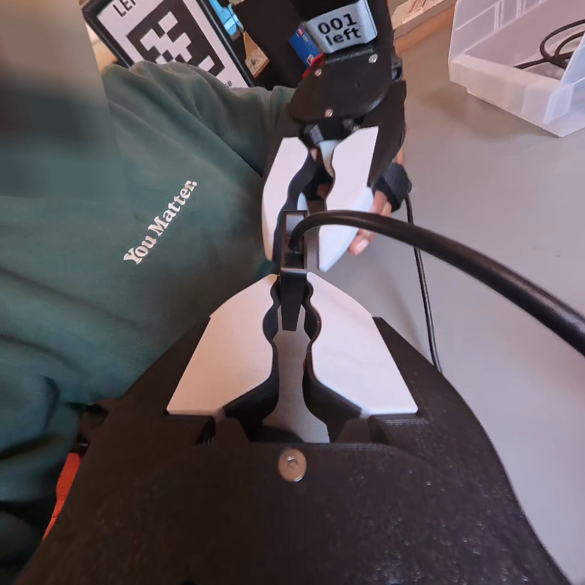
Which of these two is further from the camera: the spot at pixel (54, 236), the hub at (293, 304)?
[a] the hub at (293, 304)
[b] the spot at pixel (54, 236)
[b]

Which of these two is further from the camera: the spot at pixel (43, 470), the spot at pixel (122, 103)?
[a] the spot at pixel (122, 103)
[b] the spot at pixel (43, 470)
[a]

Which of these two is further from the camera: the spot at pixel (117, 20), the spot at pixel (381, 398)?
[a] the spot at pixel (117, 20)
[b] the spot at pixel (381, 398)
[a]

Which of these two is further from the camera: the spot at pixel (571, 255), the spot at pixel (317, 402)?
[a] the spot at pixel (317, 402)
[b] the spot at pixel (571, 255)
[b]

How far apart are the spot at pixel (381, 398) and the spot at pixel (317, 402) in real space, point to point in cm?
1.8cm

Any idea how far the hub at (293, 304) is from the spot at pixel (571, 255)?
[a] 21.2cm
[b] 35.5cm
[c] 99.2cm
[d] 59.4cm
[a]

